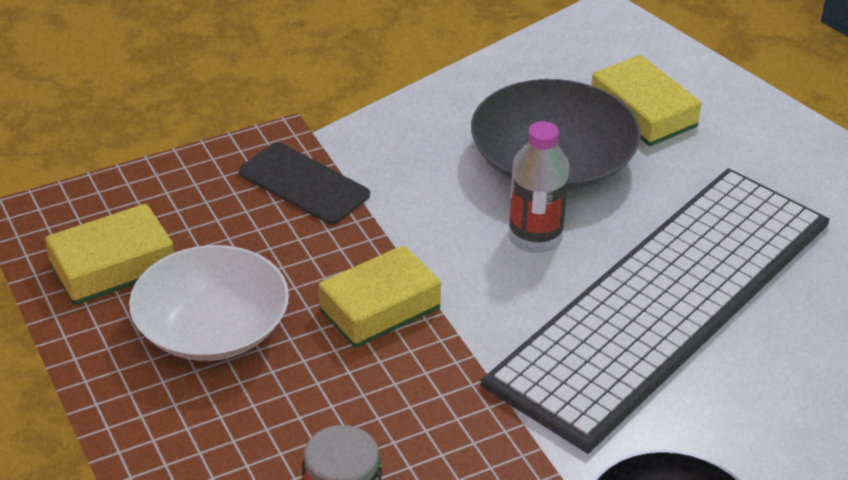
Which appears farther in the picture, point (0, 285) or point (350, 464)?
point (0, 285)

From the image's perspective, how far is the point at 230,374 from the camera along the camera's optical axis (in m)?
1.587

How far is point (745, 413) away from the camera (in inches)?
61.32

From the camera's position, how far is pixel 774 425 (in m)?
1.546

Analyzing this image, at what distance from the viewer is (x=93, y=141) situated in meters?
2.913

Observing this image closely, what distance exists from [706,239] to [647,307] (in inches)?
4.98

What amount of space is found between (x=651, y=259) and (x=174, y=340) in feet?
1.634

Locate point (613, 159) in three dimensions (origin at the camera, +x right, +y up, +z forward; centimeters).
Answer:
(21.2, 9.0, 182.1)

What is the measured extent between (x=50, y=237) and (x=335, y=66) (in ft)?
4.830

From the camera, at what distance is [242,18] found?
321.0 cm

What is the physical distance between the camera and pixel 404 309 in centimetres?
162.4

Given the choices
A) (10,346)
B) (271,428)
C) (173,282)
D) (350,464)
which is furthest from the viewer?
(10,346)

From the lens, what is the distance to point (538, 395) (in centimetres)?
154.8

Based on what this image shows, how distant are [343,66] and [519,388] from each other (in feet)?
5.343

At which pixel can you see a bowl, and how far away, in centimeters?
(579, 119), 187.6 centimeters

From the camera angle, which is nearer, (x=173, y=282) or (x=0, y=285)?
(x=173, y=282)

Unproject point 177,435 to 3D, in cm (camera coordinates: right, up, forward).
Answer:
(-23.1, -18.3, 152.7)

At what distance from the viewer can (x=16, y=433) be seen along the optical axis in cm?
239.4
